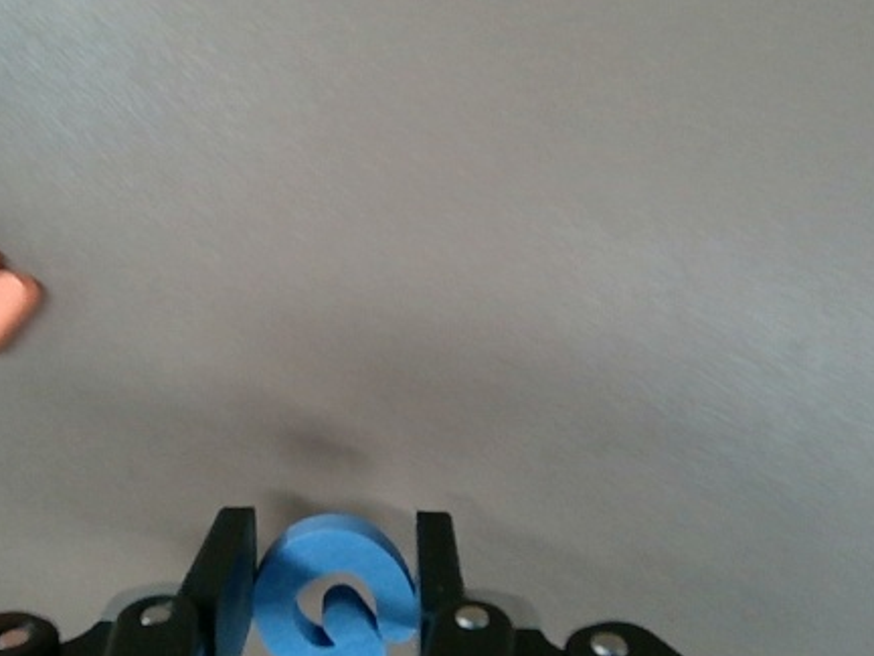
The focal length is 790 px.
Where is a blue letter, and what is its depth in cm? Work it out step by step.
Position in the image: (336, 606)
Edges: (273, 655), (390, 543)
Span in pixels = sqrt((390 - 273)**2 + (655 - 543)**2) = 162 px
True span ~ 3.2 cm
Depth = focal length * true span / span in pixels = 790 * 3.2 / 162 = 15.6 cm
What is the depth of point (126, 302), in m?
0.176
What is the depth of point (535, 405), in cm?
18.2
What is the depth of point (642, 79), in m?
0.179
